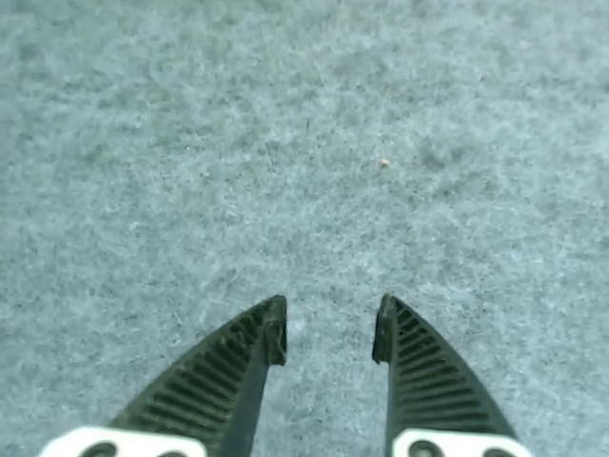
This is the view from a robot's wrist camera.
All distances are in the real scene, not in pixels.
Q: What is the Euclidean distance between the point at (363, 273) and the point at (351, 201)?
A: 2.8 cm
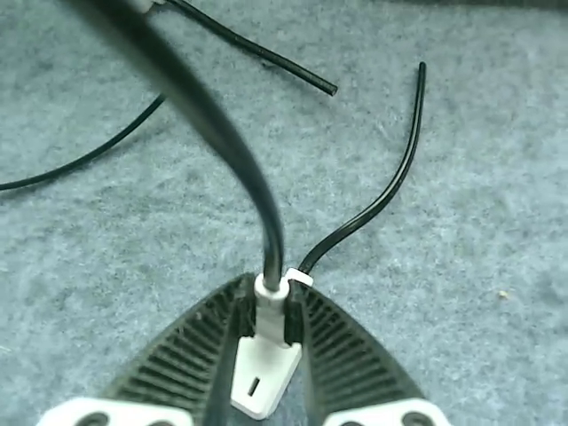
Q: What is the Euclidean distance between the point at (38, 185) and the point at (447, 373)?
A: 21.4 cm
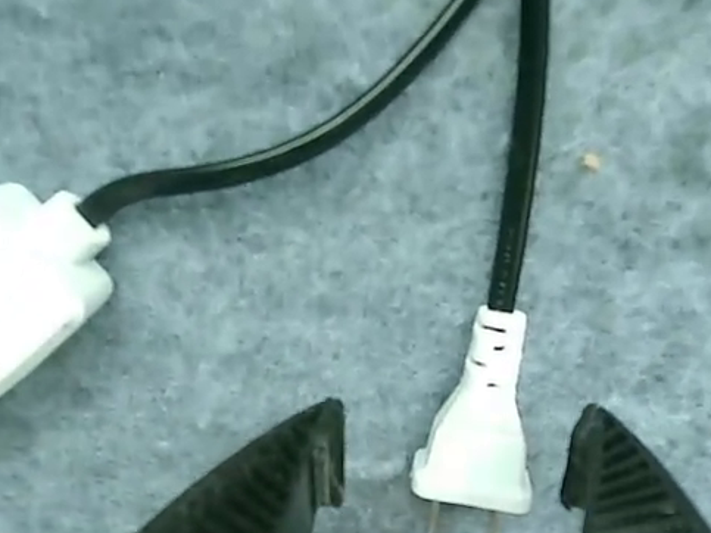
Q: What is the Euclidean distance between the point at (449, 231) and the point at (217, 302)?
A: 4.7 cm
